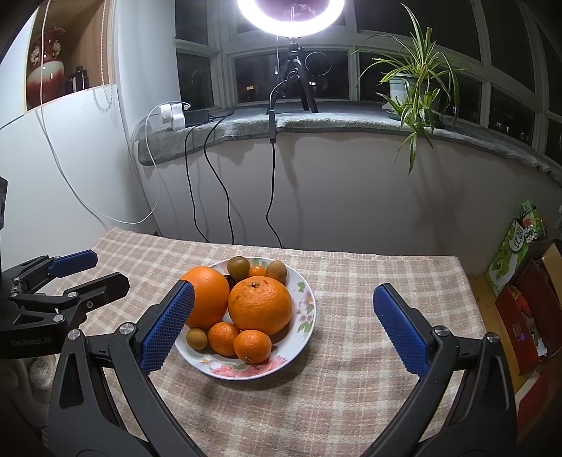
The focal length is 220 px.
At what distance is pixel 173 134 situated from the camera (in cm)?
46.7

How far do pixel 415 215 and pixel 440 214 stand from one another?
0.08 metres

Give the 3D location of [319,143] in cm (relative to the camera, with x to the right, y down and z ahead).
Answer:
(7.7, -16.3, 42.7)

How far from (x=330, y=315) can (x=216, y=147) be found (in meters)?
0.43

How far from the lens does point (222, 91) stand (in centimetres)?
102.7

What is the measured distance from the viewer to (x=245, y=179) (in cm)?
51.1

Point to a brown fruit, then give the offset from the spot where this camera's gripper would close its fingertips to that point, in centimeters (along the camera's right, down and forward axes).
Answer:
[197,338], offset (-9.1, 8.7, 6.3)

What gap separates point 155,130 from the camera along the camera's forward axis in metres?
0.59

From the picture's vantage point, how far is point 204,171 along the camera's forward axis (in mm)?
518

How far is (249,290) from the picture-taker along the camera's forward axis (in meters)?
0.22

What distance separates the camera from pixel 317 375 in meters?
0.19

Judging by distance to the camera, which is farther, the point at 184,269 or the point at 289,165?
the point at 289,165

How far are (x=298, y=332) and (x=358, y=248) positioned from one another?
1.285ft

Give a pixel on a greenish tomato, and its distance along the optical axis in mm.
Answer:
(238,268), 277 mm

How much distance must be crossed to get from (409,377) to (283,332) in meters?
0.16

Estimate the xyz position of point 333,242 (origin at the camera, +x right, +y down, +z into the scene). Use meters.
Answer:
(0.135, 0.054, 0.560)

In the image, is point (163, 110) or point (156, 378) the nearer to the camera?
point (156, 378)

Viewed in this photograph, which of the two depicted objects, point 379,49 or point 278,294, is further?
point 379,49

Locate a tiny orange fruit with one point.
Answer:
(257, 271)

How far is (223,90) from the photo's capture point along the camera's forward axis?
1.03 metres
